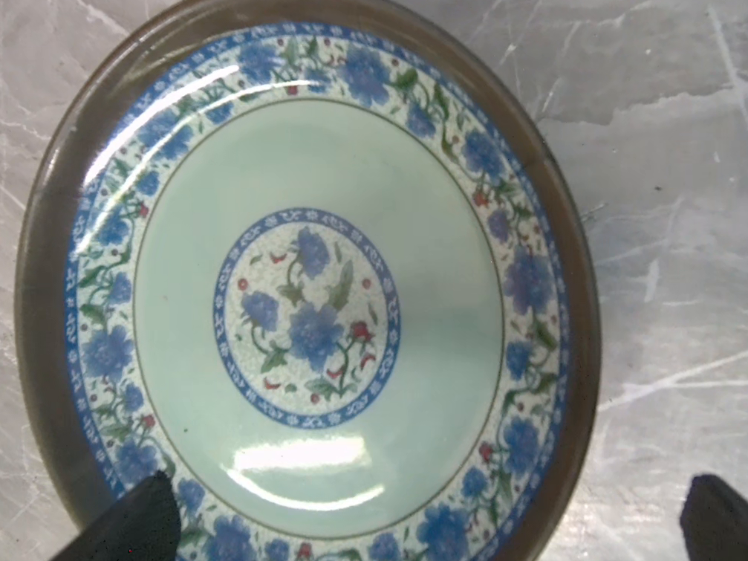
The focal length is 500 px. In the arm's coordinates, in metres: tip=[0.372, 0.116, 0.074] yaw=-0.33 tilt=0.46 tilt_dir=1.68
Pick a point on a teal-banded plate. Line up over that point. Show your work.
Teal-banded plate: pixel (308, 299)
Spot straight below the gripper: (455, 433)
Error right in the picture ≈ -0.039 m
Error up in the picture ≈ 0.029 m
Picture right, in the arm's axes = (cos(yaw), sin(yaw)) = (cos(-0.33), sin(-0.33)) = (0.946, -0.324)
Picture up, in the arm's axes = (-sin(yaw), cos(yaw)) = (0.324, 0.946)
Move = error right × picture right + error up × picture up = -0.039 × (0.946, -0.324) + 0.029 × (0.324, 0.946) = (-0.027, 0.040) m
Goal = tip + move = (0.372, 0.116) + (-0.027, 0.040) = (0.345, 0.156) m
Length of the move = √((-0.027)² + 0.040²) = 0.048 m
Lined up already (within 0.02 m)? 0.048 ≥ 0.02, so no
